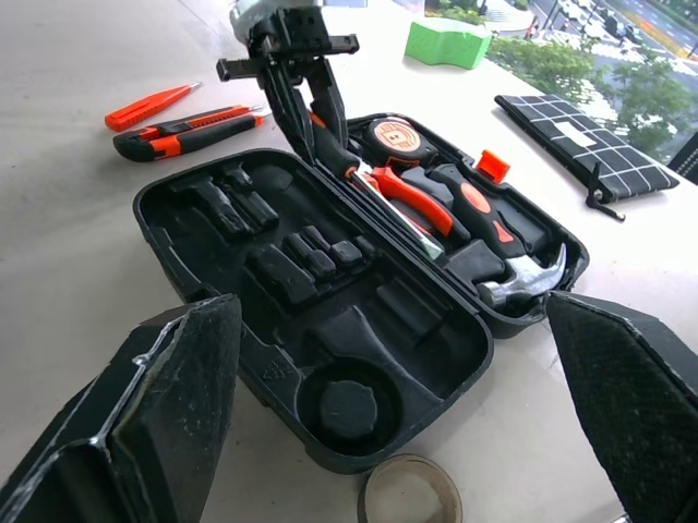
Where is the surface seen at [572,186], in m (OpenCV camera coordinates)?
(0.250, -0.085, 0.470)

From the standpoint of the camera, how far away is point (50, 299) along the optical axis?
0.893 ft

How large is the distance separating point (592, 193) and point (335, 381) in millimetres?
363

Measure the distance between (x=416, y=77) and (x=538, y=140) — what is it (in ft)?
0.599

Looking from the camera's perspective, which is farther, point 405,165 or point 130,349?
point 405,165

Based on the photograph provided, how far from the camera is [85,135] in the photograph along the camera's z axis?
0.385m

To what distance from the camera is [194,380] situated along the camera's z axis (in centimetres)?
7.2

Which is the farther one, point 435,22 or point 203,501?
point 435,22

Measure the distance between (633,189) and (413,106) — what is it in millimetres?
261

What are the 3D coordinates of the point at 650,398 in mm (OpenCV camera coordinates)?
(47, 21, 66)

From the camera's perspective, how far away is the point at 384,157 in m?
0.395

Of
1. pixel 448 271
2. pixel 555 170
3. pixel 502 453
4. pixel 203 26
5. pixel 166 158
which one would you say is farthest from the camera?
pixel 203 26

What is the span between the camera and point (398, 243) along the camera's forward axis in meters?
0.319

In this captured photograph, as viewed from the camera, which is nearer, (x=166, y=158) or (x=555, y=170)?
(x=166, y=158)

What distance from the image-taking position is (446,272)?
1.006ft

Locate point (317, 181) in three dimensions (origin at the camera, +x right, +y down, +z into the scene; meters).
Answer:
(-0.021, -0.066, 0.343)

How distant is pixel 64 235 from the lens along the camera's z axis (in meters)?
0.307

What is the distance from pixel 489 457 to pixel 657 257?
294 millimetres

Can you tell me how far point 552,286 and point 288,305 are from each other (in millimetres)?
195

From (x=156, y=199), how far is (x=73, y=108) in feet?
0.621

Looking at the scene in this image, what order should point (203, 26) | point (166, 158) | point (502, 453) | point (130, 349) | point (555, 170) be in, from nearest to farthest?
point (130, 349) → point (502, 453) → point (166, 158) → point (555, 170) → point (203, 26)

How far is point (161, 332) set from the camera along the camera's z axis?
2.80 inches

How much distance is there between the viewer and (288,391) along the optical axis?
9.32 inches
